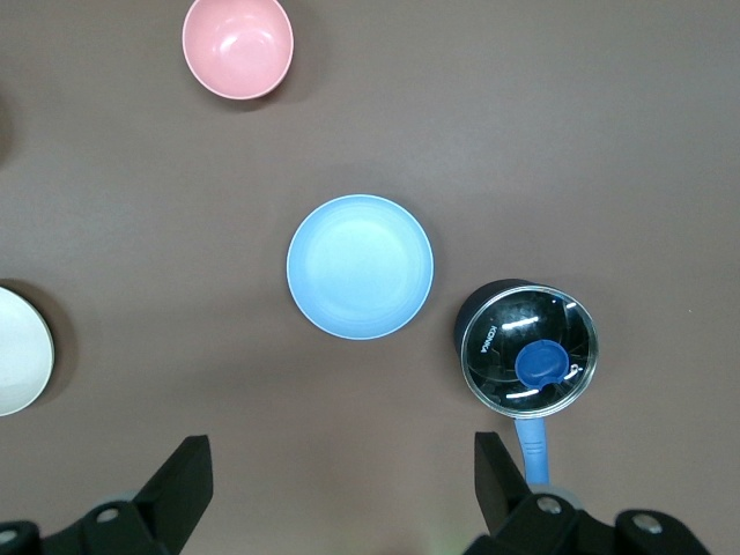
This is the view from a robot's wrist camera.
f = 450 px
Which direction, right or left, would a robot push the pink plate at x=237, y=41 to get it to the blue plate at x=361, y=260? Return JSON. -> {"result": "right"}
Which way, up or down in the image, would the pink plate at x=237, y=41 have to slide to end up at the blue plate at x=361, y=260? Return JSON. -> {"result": "down"}
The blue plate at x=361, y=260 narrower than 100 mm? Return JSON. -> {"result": false}
